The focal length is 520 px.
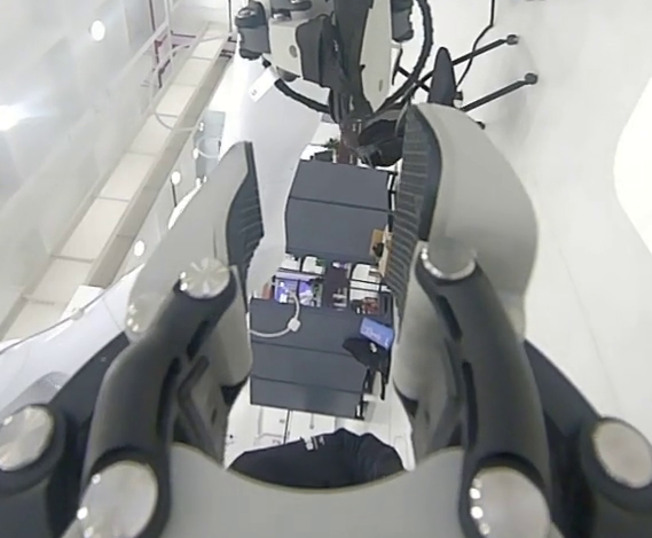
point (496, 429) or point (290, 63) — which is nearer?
point (496, 429)

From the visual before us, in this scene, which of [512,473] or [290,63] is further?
[290,63]

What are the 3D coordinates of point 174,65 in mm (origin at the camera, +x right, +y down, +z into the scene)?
(-2121, -2844, 6658)

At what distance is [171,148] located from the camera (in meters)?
6.337

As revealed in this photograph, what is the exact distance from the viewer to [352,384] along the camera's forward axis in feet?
16.431

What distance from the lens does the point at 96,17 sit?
5.273 m

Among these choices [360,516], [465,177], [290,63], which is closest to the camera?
[360,516]

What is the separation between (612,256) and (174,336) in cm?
181.0

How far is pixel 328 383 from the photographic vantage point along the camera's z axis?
5.027 metres

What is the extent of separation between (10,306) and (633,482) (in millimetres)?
6217

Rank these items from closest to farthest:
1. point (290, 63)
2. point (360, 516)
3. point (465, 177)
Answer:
point (360, 516)
point (465, 177)
point (290, 63)

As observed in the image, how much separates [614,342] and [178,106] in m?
6.103

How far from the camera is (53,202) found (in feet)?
18.183

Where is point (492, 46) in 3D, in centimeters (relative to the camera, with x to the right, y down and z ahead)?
(93.2, -124.3, 265.0)

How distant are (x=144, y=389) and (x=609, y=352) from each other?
1.834 meters

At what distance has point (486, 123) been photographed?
2936 mm

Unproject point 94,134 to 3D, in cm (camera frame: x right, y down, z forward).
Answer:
(-276.9, -162.0, 584.7)

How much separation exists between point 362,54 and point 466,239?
11.2 cm

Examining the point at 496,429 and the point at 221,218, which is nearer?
the point at 496,429

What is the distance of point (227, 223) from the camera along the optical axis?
10.2 centimetres

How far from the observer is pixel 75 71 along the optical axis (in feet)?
17.099

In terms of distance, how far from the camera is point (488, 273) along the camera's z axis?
0.092 metres

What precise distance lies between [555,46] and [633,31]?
0.593 m
